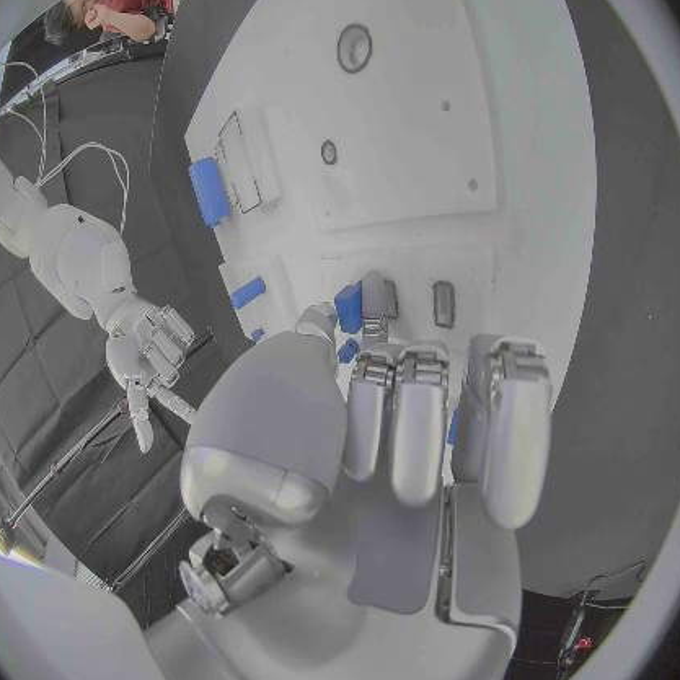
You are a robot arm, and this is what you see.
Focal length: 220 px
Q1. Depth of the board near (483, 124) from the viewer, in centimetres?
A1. About 5.6 cm

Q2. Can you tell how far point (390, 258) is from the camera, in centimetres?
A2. About 10.9 cm

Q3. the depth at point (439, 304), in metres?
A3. About 0.101 m

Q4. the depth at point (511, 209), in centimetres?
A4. About 6.6 cm

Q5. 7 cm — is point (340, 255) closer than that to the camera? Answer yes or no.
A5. No

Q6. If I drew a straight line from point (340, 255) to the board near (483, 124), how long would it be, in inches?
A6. About 3.7 in

